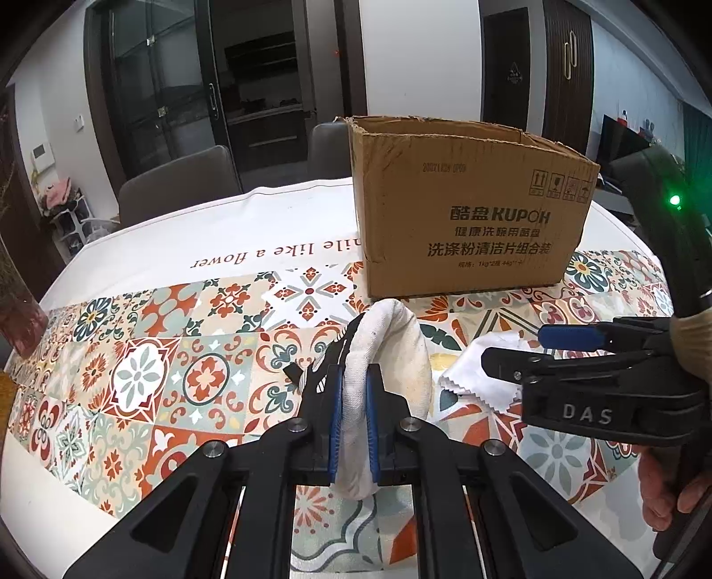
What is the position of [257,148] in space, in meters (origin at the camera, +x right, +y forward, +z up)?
(-1.154, 2.783, 1.863)

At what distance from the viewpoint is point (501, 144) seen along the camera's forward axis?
15.4 cm

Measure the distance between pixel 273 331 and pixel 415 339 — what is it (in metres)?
0.147

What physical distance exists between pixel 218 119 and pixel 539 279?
1.541 m

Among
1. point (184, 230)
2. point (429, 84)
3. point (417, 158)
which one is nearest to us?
point (417, 158)

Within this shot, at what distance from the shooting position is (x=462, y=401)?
184 millimetres

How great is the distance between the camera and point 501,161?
164mm

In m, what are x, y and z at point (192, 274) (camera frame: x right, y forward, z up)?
(-0.220, 0.329, 0.040)

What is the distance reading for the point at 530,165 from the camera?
0.536 ft

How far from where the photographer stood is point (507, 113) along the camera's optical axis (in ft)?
7.072

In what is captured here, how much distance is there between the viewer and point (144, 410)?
0.605 ft

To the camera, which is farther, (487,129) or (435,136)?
(487,129)

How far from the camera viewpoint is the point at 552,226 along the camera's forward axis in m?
0.202

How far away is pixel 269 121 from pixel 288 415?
3382mm

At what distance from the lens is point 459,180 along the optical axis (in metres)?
0.177

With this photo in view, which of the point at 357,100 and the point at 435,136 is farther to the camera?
the point at 357,100

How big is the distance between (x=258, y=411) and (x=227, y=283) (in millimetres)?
174

